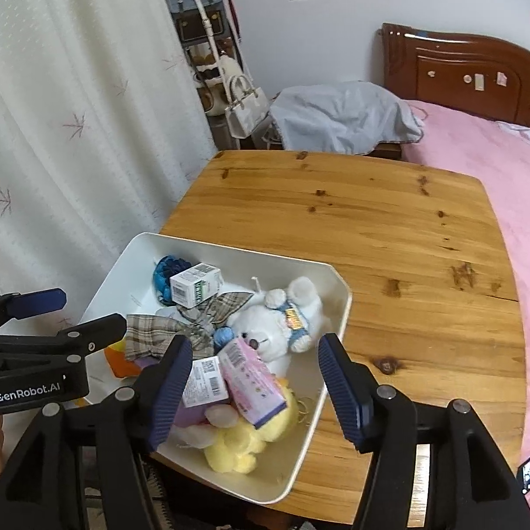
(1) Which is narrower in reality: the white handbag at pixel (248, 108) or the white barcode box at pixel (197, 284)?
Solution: the white barcode box
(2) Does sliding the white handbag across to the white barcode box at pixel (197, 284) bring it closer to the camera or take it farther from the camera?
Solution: closer
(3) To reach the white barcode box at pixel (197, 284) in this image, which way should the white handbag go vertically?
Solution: down
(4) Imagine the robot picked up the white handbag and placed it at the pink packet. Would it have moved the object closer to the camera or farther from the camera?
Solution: closer
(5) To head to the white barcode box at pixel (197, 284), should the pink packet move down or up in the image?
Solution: up
